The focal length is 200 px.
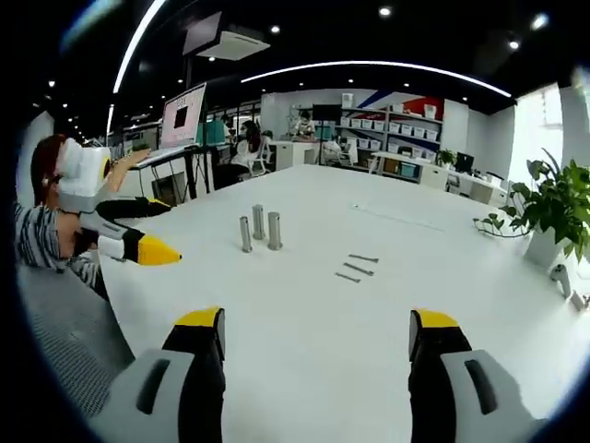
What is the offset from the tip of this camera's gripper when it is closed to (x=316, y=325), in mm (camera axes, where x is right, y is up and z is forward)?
(7, -54, 81)

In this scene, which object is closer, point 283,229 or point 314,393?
point 314,393

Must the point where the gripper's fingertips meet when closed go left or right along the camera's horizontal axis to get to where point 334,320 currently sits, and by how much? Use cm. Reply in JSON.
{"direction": "right", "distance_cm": 2.8}

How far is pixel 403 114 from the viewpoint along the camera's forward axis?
12.330ft

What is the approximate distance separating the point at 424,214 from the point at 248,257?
0.549m

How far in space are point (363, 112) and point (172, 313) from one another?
202.58 inches

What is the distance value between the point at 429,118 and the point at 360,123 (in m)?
1.788

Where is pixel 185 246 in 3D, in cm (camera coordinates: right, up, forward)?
(-24.8, -4.4, 34.3)

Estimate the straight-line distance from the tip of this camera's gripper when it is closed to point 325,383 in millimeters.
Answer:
88

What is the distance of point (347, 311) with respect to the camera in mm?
226

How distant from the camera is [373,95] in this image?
3944 millimetres

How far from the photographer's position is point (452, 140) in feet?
11.824

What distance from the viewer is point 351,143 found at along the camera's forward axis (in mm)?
3995

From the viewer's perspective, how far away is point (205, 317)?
0.119 metres

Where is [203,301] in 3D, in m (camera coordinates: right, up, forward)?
(-0.141, -0.103, 0.224)

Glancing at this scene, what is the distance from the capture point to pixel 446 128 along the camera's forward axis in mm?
3566

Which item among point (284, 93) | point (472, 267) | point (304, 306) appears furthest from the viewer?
point (284, 93)

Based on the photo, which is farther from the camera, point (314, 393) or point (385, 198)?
point (385, 198)

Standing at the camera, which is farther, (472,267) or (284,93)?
(284,93)

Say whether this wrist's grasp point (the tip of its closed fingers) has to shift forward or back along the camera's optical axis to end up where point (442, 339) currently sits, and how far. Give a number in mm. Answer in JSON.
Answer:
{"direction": "back", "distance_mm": 41}

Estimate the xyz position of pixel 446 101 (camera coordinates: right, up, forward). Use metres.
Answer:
(3.584, 3.172, 3.272)

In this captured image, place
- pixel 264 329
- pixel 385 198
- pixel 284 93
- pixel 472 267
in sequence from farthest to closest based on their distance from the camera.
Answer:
1. pixel 284 93
2. pixel 385 198
3. pixel 472 267
4. pixel 264 329

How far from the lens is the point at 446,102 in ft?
10.760

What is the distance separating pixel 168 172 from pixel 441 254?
222.7cm

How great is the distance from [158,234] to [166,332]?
0.307 meters

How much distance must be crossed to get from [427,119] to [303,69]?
3.186 meters

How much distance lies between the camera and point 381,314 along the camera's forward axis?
21.8 cm
